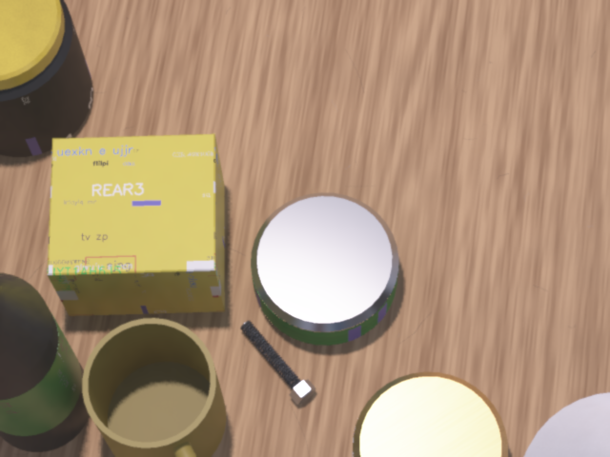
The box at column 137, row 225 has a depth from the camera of 0.850m.
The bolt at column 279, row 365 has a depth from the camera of 0.887m.
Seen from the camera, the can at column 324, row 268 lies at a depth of 0.880m.
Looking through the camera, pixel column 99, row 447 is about 0.881m away.
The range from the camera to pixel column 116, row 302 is 0.887m.
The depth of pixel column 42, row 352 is 0.757m.
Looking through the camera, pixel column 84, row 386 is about 0.814m away.
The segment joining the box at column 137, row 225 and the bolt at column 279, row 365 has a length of 0.117m.
